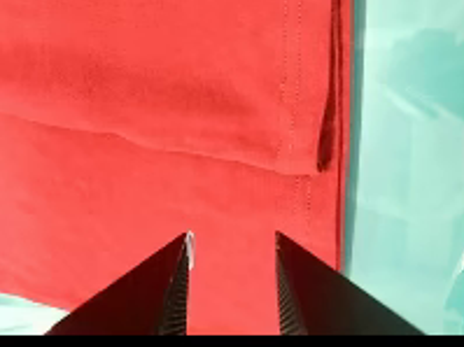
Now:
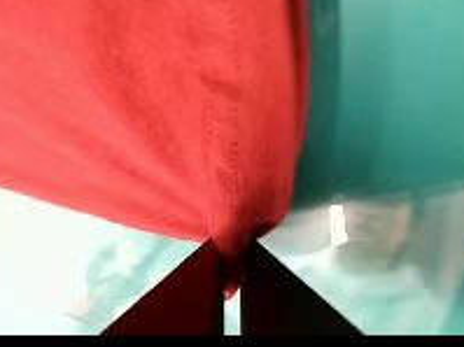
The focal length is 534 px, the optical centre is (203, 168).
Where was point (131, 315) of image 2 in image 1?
on the gripper
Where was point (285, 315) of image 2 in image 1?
on the gripper
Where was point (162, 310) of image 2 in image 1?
on the gripper
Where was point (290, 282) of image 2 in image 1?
on the gripper
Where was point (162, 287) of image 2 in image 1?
on the gripper
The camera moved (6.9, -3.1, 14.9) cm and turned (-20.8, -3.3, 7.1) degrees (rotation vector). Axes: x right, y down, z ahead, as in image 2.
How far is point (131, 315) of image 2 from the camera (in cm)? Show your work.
In image 1: it moves with the camera, so can't triangulate
Depth by eye ≈ 11.2 cm
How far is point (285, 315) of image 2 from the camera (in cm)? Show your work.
In image 1: it moves with the camera, so can't triangulate
Depth by eye ≈ 11.0 cm
